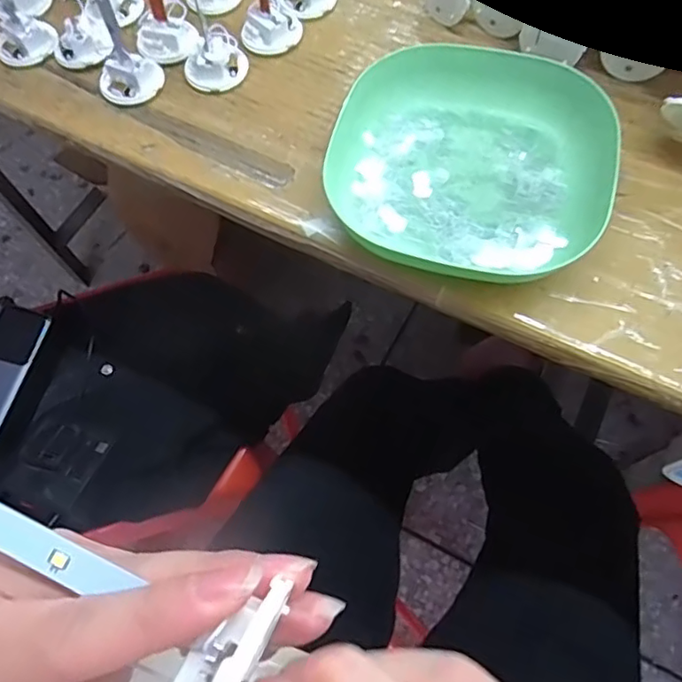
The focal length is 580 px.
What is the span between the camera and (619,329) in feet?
0.922

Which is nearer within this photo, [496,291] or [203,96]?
[496,291]

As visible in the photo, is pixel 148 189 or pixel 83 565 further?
pixel 148 189

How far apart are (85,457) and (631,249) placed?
0.445 metres

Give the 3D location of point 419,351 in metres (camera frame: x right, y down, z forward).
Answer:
(0.142, 0.018, 1.053)

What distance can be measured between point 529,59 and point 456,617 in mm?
438

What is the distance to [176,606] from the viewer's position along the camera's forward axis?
12.5cm

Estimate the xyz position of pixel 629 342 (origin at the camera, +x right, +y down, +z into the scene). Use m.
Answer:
(0.138, 0.001, 0.278)

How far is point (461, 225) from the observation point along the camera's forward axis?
0.303m

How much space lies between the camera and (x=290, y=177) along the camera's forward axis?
1.079 feet

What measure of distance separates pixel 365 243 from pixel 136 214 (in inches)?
37.62

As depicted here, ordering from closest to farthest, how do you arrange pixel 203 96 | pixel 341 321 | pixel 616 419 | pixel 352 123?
1. pixel 352 123
2. pixel 203 96
3. pixel 341 321
4. pixel 616 419

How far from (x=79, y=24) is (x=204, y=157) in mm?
126

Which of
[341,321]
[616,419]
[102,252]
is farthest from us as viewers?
[102,252]

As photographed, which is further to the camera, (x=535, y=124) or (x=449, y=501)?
(x=449, y=501)

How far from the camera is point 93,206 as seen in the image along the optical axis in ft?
3.754

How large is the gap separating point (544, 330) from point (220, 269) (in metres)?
0.795

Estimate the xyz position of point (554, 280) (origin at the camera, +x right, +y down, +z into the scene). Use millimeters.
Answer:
(108, -31, 293)

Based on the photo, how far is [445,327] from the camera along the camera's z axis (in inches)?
40.36

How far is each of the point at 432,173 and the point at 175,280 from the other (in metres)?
0.388

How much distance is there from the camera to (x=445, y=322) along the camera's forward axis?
1027 millimetres

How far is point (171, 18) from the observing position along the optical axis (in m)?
0.360

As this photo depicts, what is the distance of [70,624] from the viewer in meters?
0.127
